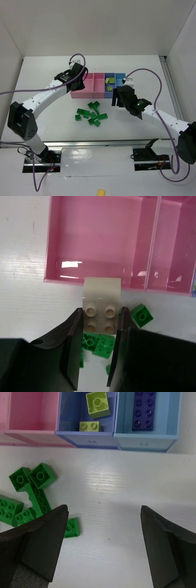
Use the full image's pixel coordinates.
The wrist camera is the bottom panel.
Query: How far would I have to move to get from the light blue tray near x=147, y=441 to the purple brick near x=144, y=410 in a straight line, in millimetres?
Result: About 71 millimetres.
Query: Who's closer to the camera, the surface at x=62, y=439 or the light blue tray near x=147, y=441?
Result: The light blue tray near x=147, y=441 is nearer the lens.
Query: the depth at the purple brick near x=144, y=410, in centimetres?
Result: 23.5 centimetres or so.
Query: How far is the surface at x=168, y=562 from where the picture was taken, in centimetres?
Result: Around 7.7 centimetres.
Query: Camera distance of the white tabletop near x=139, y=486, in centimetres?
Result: About 25.1 centimetres.
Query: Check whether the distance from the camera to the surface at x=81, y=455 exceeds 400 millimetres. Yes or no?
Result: no
